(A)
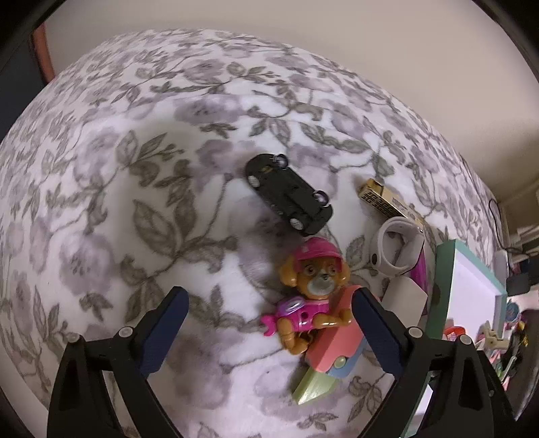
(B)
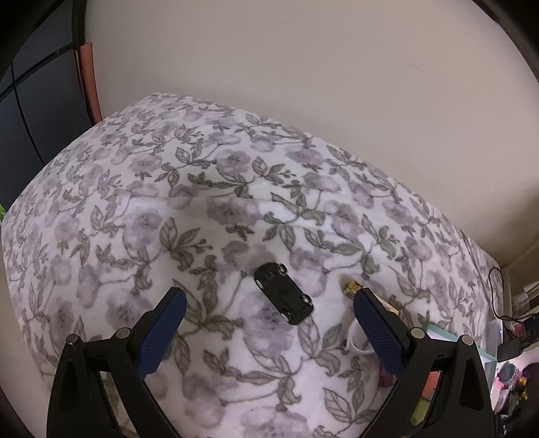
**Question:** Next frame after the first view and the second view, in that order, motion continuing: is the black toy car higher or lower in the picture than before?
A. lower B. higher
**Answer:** A.

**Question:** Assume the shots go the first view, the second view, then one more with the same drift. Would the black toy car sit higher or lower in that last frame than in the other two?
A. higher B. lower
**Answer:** B.

